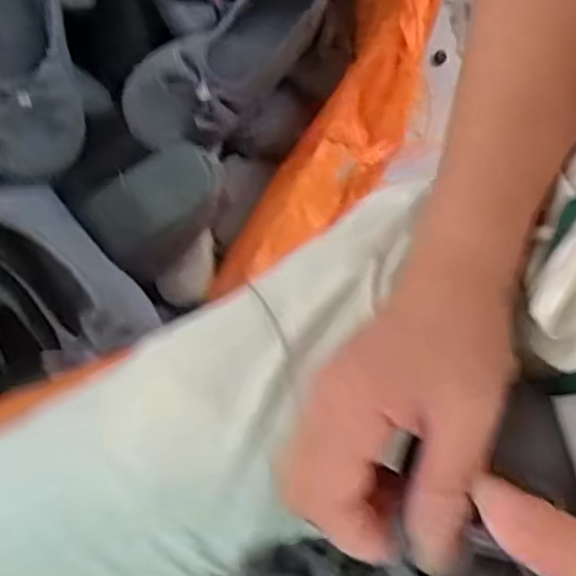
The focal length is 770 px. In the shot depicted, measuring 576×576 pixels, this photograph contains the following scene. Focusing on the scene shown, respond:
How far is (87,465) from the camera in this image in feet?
1.284

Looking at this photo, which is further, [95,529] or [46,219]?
[46,219]

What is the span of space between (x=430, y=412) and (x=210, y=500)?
0.150m

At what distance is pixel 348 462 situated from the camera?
0.284m

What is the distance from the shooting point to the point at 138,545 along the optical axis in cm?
38.6

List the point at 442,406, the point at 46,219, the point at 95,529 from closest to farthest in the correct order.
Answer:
the point at 442,406
the point at 95,529
the point at 46,219

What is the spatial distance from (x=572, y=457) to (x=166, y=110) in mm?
503

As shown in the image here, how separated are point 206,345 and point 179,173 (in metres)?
0.311

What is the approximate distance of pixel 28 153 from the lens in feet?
2.278

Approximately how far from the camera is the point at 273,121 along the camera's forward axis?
2.571 feet

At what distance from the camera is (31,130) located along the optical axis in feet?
2.252

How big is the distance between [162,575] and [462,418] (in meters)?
0.192

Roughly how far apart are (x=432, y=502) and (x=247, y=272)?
42.0 cm

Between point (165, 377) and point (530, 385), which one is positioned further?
point (165, 377)

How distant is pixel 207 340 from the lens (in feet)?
1.363

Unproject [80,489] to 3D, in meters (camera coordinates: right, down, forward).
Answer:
(-0.098, 0.097, 0.393)

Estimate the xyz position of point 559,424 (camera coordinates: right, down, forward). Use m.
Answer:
(0.112, 0.057, 0.307)

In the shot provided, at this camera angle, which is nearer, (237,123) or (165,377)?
(165,377)

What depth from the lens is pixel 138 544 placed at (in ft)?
1.268

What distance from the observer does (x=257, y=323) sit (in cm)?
41.9

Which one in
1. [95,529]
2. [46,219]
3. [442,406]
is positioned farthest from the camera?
[46,219]

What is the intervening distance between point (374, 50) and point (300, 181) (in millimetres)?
138

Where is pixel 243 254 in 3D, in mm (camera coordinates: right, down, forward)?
(-37, -30, 698)
